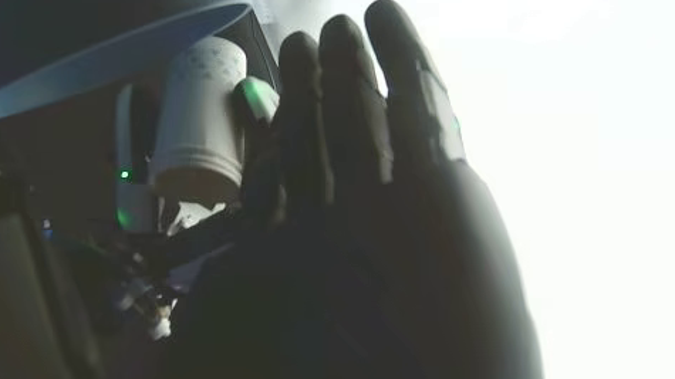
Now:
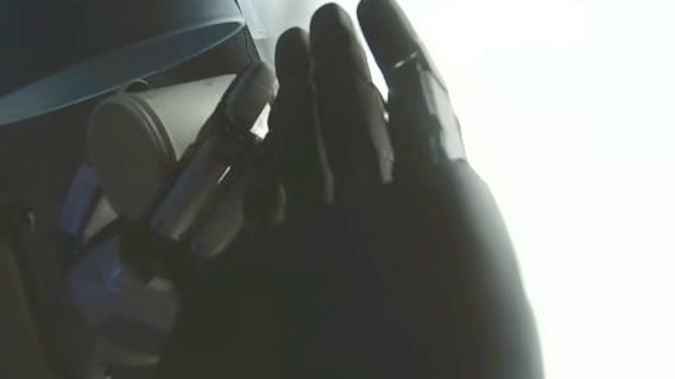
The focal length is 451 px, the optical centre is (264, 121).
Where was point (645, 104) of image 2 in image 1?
[662, 81]
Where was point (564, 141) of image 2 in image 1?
[578, 119]
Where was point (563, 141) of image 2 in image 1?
[577, 119]
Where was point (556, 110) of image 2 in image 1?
[570, 88]
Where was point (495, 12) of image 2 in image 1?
out of view
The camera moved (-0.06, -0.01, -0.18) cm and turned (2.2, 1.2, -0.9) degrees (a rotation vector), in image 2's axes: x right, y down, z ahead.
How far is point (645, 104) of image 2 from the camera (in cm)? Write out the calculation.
In image 1: (662, 81)
Lens distortion: too large to triangulate
Depth ≈ 30.0 cm
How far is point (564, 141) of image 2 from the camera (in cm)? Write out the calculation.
In image 1: (578, 119)
Lens distortion: too large to triangulate
Depth ≈ 34.8 cm
